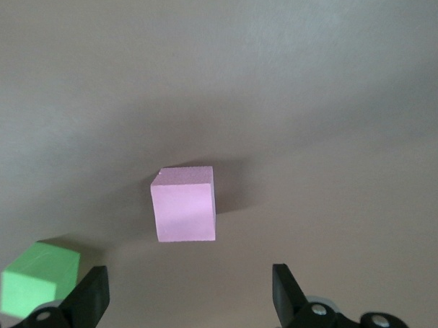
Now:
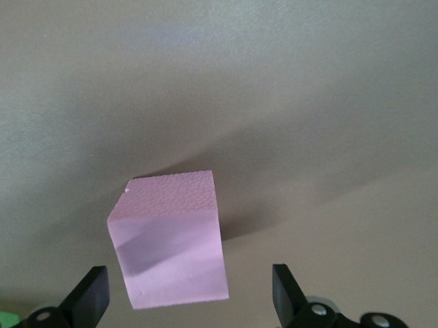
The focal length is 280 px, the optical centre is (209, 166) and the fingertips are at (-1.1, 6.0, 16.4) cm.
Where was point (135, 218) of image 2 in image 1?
[165, 185]
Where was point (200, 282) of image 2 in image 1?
[198, 227]
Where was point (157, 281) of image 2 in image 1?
[174, 225]
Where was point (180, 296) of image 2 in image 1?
[186, 236]
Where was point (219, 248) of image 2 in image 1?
[211, 207]
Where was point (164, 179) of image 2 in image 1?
[182, 169]
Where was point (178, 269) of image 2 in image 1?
[186, 218]
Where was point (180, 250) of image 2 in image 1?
[188, 206]
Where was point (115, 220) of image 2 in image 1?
[154, 185]
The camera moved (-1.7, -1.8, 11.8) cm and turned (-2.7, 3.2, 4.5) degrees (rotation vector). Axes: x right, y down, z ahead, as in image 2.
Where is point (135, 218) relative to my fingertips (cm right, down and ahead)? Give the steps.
Same point in image 1: (165, 185)
Lens distortion: small
Corrected for the turn = (165, 185) rotated by (2.7, -3.2, -4.5) degrees = (150, 176)
Parallax in y = 176 - 218 = -42 px
Pixels from centre = 176 - 166 = 10 px
Depth = (focal length * move down - pixels from centre * move ahead) / parallax = (280 * (-1.8) - 10 * 11.8) / (-42) = (-504 - 118) / (-42) = -622 / (-42) = 14.8 cm
Right of the camera = (x - centre x) * depth / focal length = (135 - 209) * 14.8 / 280 = -3.9 cm
Down from the camera = (y - centre y) * depth / focal length = (218 - 166) * 14.8 / 280 = 2.7 cm
From the fingertips = (right, down, depth) - fingertips = (-3.9, 2.7, 14.8) - (-1.1, 6.0, 16.4) = (-2.8, -3.3, -1.6) cm
Between the fingers? no
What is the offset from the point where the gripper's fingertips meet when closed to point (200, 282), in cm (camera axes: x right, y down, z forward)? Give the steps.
Same point in image 1: (198, 227)
Lens distortion: small
Corrected for the turn = (198, 227) rotated by (2.7, -3.2, -4.5) degrees = (187, 215)
Parallax in y = 215 - 282 = -67 px
Pixels from centre = 215 - 166 = 49 px
Depth = (focal length * move down - pixels from centre * move ahead) / parallax = (280 * (-1.8) - 49 * 11.8) / (-67) = (-504 - 578.2) / (-67) = -1082.2 / (-67) = 16.2 cm
Right of the camera = (x - centre x) * depth / focal length = (200 - 209) * 16.2 / 280 = -0.5 cm
Down from the camera = (y - centre y) * depth / focal length = (282 - 166) * 16.2 / 280 = 6.7 cm
From the fingertips = (right, down, depth) - fingertips = (-0.5, 6.7, 16.2) - (-1.1, 6.0, 16.4) = (0.6, 0.7, -0.2) cm
Between the fingers? yes
